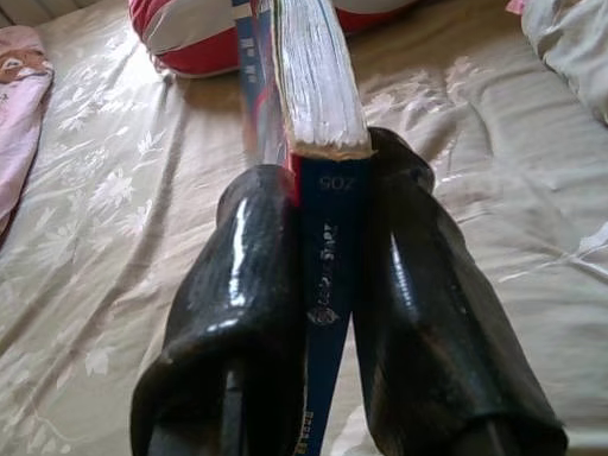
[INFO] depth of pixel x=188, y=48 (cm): 76.4
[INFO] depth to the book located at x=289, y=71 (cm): 8.0
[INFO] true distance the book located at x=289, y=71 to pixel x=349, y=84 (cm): 1.1
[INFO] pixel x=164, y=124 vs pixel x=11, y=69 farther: pixel x=11, y=69
